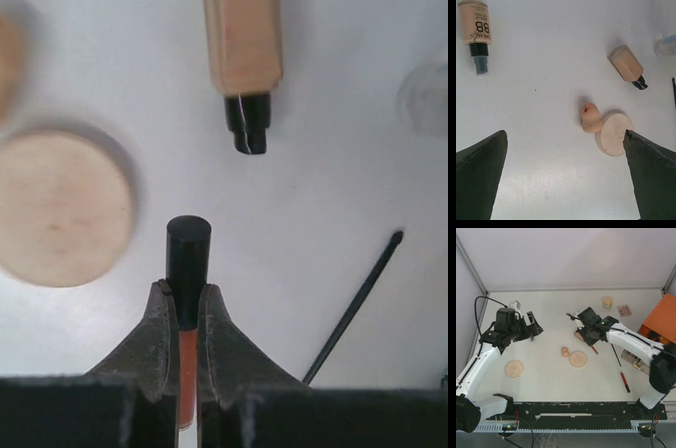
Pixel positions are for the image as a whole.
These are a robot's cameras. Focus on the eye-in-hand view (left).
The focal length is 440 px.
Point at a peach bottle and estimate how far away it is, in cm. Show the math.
Location: (245, 58)
Edges: (212, 77), (283, 73)
Size in pixels = sqrt((283 - 212)**2 + (77 - 73)**2) = 71 px
Actual size ~ 3.4 cm
Depth = focal length * actual size / size in pixels = 440 * 3.4 / 71 = 21.1 cm
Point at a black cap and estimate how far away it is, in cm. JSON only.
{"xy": [187, 263], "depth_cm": 12.3}
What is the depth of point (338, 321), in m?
0.30
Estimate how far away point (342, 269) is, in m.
0.28
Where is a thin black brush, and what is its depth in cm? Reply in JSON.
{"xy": [355, 303], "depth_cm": 29.1}
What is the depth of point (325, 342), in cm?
30.1
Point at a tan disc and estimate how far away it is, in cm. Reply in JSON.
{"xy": [54, 205], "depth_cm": 24.7}
